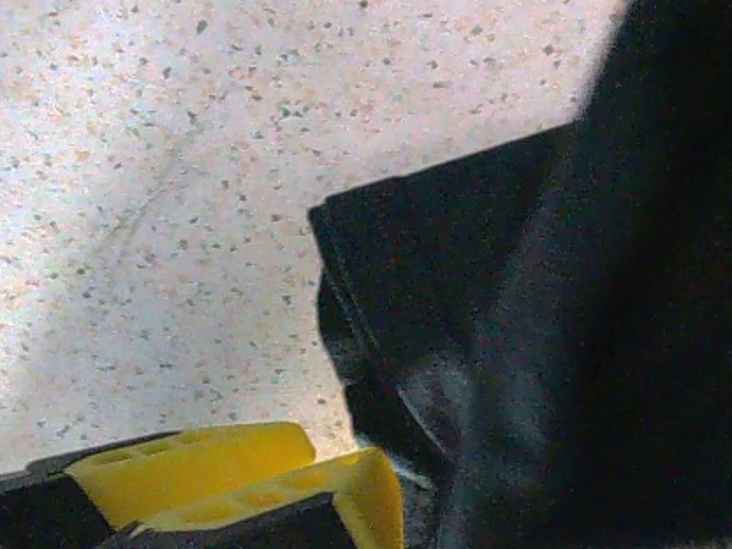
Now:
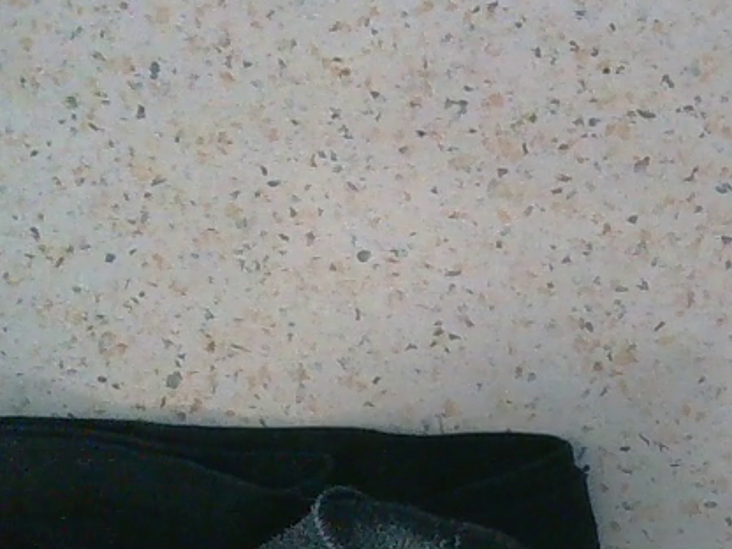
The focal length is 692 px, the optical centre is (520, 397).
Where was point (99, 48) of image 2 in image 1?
out of view
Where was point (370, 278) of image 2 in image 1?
out of view
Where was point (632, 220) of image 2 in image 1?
out of view
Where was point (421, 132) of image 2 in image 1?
out of view
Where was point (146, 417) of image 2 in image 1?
out of view
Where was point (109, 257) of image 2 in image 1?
out of view
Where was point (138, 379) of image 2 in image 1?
out of view
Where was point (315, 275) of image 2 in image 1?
out of view
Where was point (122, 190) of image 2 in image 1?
out of view
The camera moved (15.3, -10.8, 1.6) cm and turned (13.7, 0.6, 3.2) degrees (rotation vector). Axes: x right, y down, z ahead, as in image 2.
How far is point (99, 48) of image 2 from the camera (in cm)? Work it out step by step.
Same point in image 1: out of view, so can't triangulate
Depth: about 18.7 cm
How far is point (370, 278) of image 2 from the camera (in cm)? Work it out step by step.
Same point in image 1: out of view, so can't triangulate
Depth: about 17.3 cm
